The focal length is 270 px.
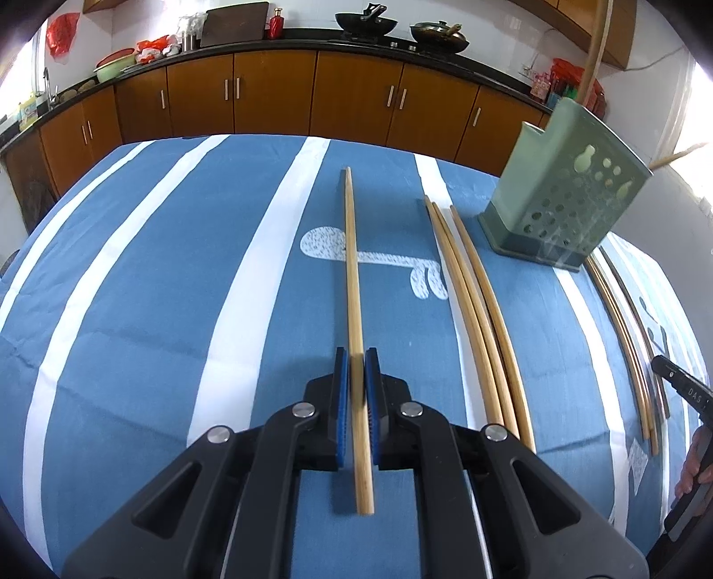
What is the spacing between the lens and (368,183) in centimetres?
24.3

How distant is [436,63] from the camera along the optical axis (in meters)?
0.874

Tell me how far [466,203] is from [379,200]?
0.099 meters

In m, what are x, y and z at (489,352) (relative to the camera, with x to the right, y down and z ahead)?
(0.079, 0.036, 0.145)

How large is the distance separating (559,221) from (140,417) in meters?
0.316

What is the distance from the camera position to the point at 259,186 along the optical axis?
217 mm

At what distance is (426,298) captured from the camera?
0.547ft

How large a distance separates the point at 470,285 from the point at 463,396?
0.077 metres

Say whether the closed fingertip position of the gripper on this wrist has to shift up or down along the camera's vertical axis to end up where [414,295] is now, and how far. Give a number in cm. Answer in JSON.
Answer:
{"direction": "up", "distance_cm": 3.1}

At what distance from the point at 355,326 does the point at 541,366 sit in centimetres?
12.7

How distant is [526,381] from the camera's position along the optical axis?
138 mm

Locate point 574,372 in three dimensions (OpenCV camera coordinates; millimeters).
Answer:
(159, 60, 146)

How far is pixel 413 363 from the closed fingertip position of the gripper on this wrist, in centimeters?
3.1

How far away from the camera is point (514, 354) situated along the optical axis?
14.4cm

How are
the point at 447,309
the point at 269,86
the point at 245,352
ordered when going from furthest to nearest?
the point at 269,86 > the point at 447,309 > the point at 245,352

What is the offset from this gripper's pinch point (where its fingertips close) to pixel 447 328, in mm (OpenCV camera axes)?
(54, -13, 24)

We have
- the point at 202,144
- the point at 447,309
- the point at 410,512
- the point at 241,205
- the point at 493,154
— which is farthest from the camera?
the point at 493,154

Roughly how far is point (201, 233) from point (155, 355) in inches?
3.79

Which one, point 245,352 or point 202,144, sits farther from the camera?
point 202,144

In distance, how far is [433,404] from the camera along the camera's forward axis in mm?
124

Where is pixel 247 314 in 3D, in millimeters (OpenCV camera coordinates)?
(-59, 13, 140)

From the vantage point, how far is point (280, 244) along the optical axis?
0.578ft

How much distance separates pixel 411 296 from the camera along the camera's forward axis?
16.6cm

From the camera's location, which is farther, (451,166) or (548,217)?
(451,166)

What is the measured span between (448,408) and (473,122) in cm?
144.0

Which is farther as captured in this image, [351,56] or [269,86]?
[269,86]

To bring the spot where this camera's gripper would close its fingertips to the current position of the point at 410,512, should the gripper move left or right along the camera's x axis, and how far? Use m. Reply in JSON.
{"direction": "right", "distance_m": 0.024}
